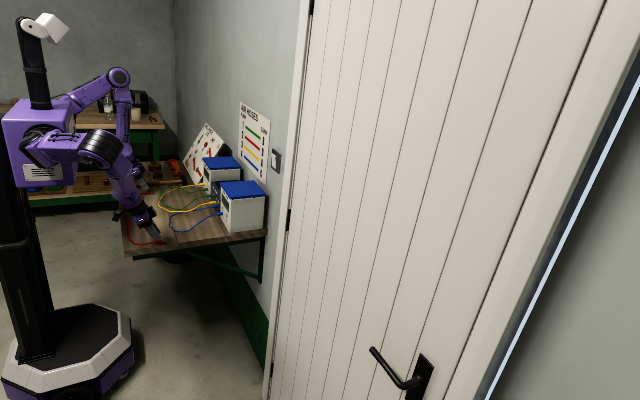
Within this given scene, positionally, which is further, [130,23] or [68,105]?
[130,23]

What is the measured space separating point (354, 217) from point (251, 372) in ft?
4.55

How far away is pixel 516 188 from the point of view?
56.6 cm

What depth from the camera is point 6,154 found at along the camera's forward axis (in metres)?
1.24

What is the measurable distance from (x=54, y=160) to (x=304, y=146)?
76.7 centimetres

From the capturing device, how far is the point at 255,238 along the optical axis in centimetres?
168.1

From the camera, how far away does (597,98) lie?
44.8 centimetres

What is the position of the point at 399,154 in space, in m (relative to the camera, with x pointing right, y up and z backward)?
(0.178, 0.102, -0.793)

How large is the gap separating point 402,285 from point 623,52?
57.5 centimetres

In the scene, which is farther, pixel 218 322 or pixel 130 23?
pixel 130 23

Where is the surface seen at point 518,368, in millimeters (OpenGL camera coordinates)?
(358, -304, -639)

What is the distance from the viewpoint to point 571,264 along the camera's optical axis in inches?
21.54

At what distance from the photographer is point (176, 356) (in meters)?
1.95

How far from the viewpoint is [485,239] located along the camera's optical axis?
623 millimetres

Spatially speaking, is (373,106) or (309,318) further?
(309,318)

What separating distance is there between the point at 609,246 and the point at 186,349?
2.05 meters

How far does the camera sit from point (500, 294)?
1.938ft

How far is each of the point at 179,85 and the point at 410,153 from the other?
10.349 feet

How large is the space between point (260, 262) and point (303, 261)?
56.4cm

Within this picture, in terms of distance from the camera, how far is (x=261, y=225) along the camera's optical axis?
65.28 inches

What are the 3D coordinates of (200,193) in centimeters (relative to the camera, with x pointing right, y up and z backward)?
(-65.2, 3.5, -193.0)

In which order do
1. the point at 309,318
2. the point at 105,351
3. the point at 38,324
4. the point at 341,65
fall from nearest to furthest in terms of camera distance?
the point at 341,65 → the point at 309,318 → the point at 38,324 → the point at 105,351

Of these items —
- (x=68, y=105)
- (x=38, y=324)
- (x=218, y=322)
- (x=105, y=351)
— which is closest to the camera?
(x=68, y=105)
